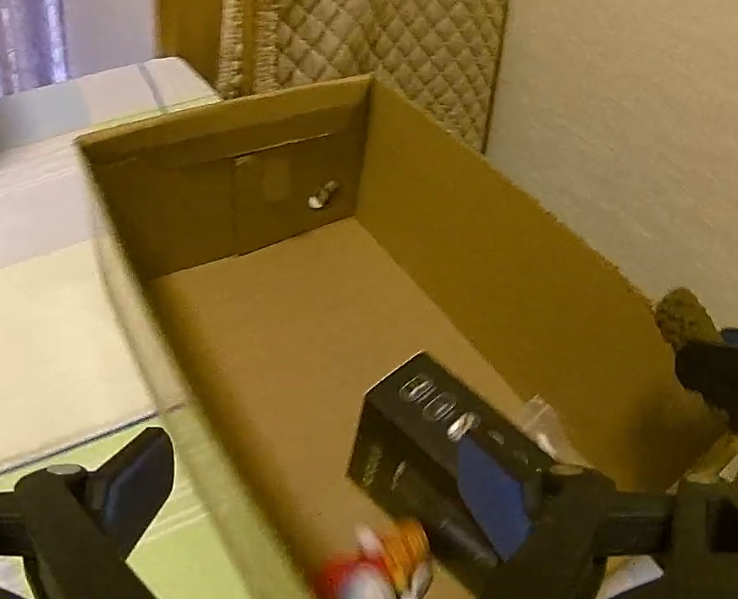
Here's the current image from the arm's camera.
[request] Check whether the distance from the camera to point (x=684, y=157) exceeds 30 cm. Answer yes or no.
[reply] Yes
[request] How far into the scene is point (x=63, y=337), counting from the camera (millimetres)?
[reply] 396
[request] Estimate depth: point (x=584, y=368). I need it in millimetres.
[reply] 350
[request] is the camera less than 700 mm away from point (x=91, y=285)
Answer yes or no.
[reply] Yes
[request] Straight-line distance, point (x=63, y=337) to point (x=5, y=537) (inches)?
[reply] 13.8
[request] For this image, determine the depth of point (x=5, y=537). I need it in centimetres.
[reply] 8.1
